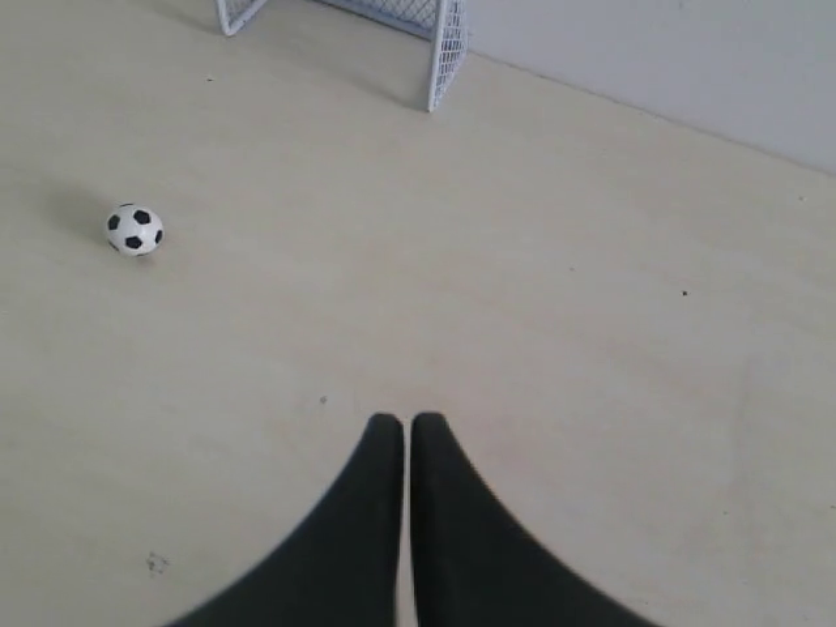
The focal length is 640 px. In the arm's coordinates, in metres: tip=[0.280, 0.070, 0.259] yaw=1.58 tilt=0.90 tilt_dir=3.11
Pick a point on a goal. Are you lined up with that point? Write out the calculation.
Goal: pixel (448, 22)
Where the gripper would land if it went straight down: (378, 601)
Offset right in the image ≈ 0.039 m
Offset up in the image ≈ 0.396 m
Image right, in the arm's axes = (cos(yaw), sin(yaw)) = (cos(1.58), sin(1.58)) = (-0.009, 1.000)
Image up, in the arm's axes = (-sin(yaw), cos(yaw)) = (-1.000, -0.009)
Move = offset right × image right + offset up × image up = 0.039 × (-0.009, 1.000) + 0.396 × (-1.000, -0.009) = (-0.396, 0.035) m
New position = tip + move = (0.280, 0.070) + (-0.396, 0.035) = (-0.116, 0.105) m
Distance to move = √((-0.396)² + 0.035²) = 0.398 m
Lined up (within 0.02 m)? 0.398 ≥ 0.02, so no
